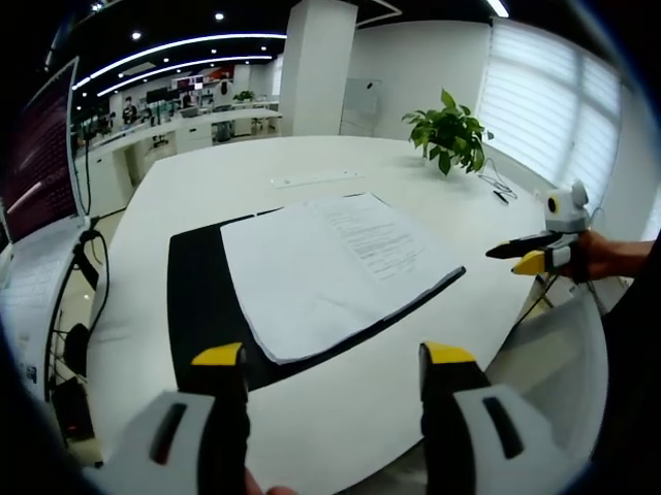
### How far is the folder seen at (197, 290) from where the picture was taken?
1. 0.18 m 2. 0.27 m 3. 0.40 m
2

### Could you figure out which of pixel (443, 269) and pixel (363, 334) is farther away?
1. pixel (443, 269) 2. pixel (363, 334)
1

### how far away is the pages seen at (321, 268) from the camera in this shot
1. 0.10 m 2. 0.33 m 3. 0.06 m 4. 0.19 m
2

### I'd like the distance from the camera to pixel (438, 348).
1. 0.09 m 2. 0.25 m 3. 0.15 m
1

### Guess how far pixel (152, 269) is from the lens.
1. 0.15 m 2. 0.28 m 3. 0.08 m 4. 0.04 m
2

